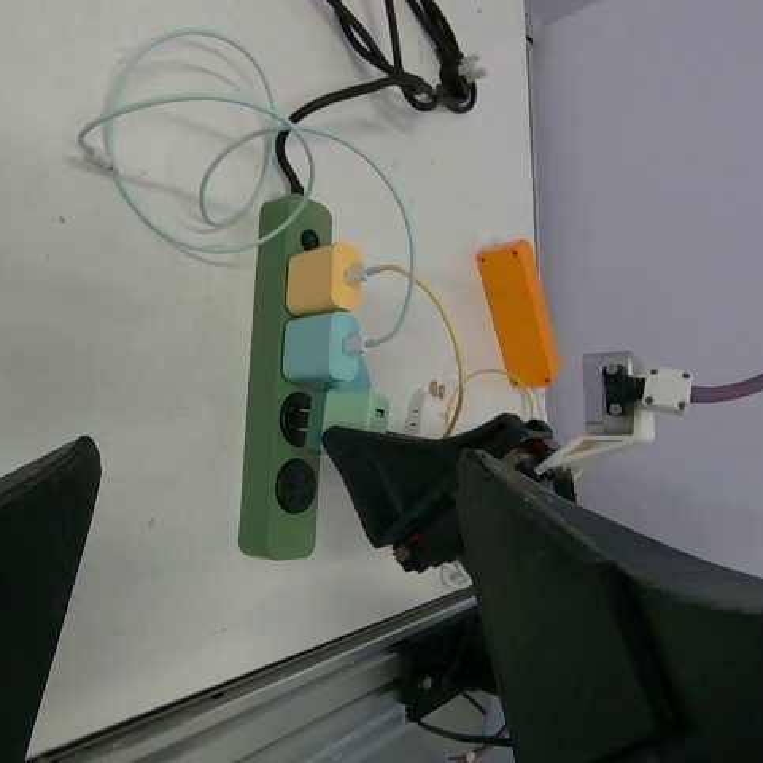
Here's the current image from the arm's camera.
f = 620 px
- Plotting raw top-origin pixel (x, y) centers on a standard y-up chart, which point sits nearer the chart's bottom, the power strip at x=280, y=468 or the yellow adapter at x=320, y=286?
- the yellow adapter
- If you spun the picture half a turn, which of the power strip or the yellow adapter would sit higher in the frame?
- the power strip
